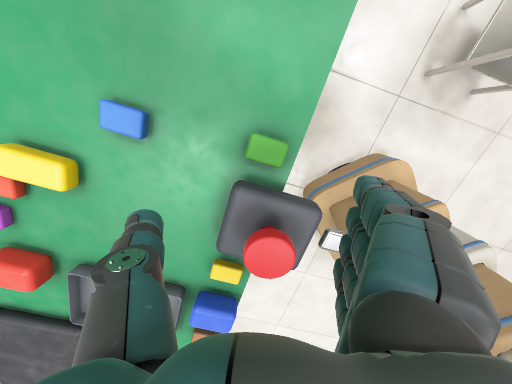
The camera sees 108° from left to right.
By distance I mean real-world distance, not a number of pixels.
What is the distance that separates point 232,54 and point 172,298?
47.5 centimetres

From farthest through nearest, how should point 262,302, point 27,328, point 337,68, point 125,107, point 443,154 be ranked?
point 262,302 → point 443,154 → point 337,68 → point 27,328 → point 125,107

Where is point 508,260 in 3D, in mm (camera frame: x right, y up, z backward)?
(1764, -478, -1308)

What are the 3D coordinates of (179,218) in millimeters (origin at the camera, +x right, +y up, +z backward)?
(-140, -48, -343)

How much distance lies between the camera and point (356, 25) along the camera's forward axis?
834mm

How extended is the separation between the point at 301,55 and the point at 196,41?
140 mm

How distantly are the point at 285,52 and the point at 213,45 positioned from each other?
0.314 feet

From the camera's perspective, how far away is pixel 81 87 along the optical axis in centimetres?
26.6

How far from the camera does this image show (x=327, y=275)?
53.80 inches

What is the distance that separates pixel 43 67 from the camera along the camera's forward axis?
25.7cm

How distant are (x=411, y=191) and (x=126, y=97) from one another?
3.137ft

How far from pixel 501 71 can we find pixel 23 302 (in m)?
1.68

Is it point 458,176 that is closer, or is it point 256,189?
point 256,189

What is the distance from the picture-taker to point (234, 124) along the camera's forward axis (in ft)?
0.93

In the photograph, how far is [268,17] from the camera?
0.24 m

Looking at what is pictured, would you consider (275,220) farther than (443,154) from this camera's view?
No

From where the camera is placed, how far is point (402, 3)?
0.81 metres

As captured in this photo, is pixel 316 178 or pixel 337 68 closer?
pixel 337 68

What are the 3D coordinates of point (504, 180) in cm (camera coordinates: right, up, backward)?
(145.2, 6.7, -109.5)

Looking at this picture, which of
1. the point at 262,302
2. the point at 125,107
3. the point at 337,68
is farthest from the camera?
the point at 262,302

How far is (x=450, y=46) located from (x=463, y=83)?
191 mm

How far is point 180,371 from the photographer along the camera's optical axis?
2.6cm

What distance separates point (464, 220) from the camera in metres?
1.19
